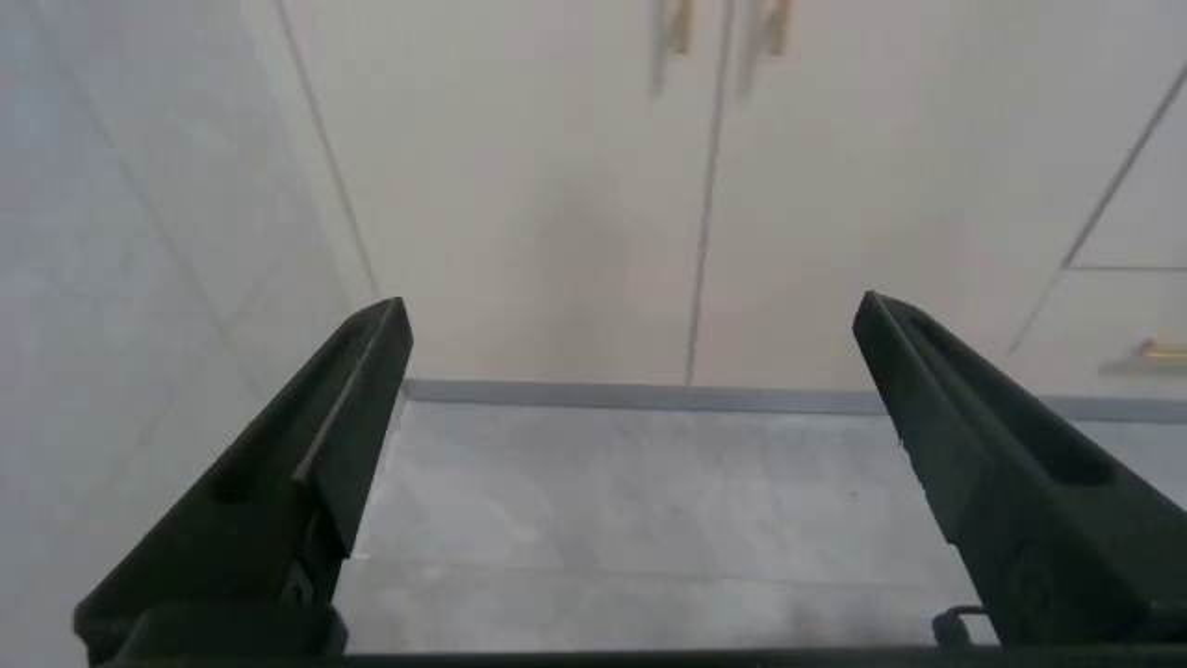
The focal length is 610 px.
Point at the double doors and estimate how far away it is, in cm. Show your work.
Pixel: (555, 167)
Edge pixels: (347, 194), (1098, 194)
Span in pixels = 1098 - 347 = 751 px
Real span ≈ 78.5 cm
Distance = focal length · real span / span in pixels = 610 · 78.5 / 751 = 63.8 cm
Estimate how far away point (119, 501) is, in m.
0.43
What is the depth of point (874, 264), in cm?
68.2
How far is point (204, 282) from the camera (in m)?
0.51
